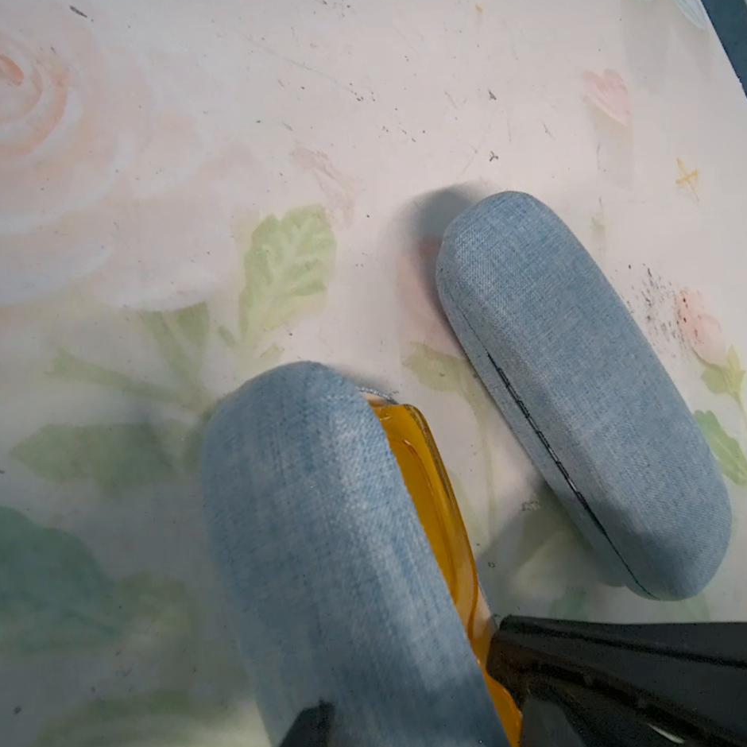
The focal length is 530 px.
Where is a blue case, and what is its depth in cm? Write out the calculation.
Position in the image: (563, 355)
Endpoints: (468, 209), (705, 584)
Size in pixels = √((705 − 468)² + (584 − 209)²) = 444 px
Real size ≈ 15.3 cm
Depth = focal length × real size / size in pixels = 530 × 15.3 / 444 = 18.3 cm
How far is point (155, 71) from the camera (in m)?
0.174
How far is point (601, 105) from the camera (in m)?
0.291
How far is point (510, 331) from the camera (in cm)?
17.7
